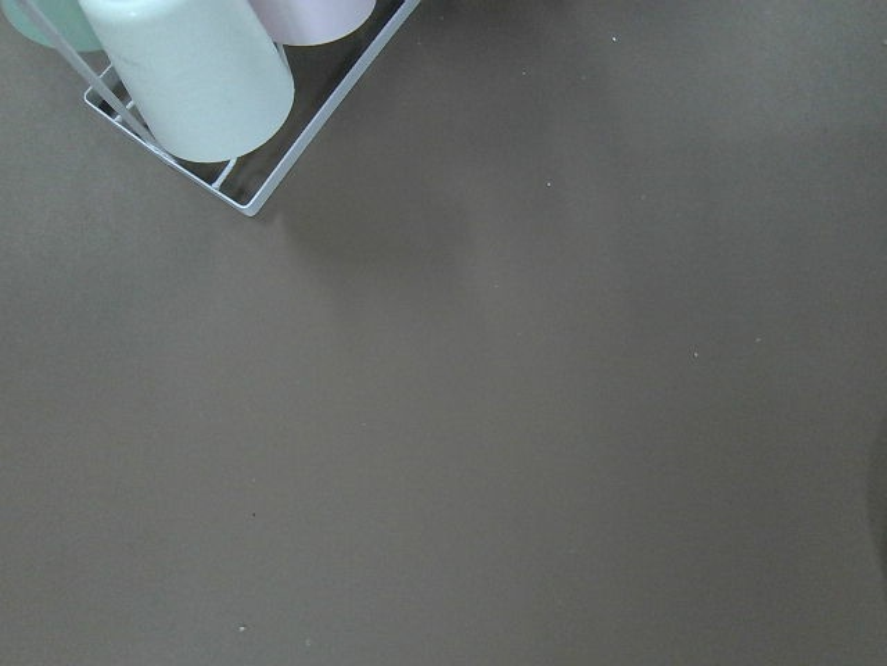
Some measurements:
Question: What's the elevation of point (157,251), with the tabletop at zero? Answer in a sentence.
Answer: Its height is 0.0cm.

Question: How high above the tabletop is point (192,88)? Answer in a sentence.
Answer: Its height is 12.8cm.

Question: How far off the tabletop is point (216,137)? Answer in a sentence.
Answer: Its height is 10.1cm.

